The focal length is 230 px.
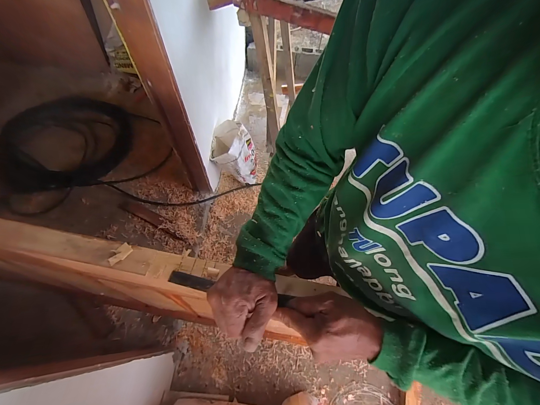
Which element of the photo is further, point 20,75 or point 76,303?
point 20,75

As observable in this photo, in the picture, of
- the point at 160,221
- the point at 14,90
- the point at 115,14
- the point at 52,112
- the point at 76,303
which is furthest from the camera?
the point at 14,90

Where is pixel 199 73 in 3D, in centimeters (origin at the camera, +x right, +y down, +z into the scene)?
(-54.5, -100.1, 181.2)

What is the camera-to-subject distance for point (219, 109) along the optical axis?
2066 millimetres

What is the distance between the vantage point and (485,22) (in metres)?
0.124

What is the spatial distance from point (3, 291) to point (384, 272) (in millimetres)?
1384

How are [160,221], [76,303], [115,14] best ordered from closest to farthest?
[115,14] → [76,303] → [160,221]

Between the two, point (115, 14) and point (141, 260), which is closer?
point (141, 260)

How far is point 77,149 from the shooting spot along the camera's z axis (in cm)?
153.4

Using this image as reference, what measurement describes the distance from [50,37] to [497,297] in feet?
8.447

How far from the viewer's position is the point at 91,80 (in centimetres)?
191.3

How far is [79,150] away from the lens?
1.540 meters

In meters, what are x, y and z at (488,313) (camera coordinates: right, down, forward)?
(0.178, 0.090, 0.190)

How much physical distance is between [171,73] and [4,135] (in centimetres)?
132.5

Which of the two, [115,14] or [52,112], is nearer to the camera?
[115,14]

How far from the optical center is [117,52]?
1.655 metres

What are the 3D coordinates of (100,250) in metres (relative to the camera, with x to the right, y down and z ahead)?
(-0.274, 0.078, 0.376)

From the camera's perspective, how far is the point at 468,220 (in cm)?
18.1

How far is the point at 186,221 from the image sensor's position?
1277 millimetres

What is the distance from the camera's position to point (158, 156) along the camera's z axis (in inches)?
60.44

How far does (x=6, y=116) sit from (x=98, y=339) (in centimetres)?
170.0

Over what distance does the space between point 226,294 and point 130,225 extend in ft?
3.949

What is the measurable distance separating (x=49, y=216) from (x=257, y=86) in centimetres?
171.8
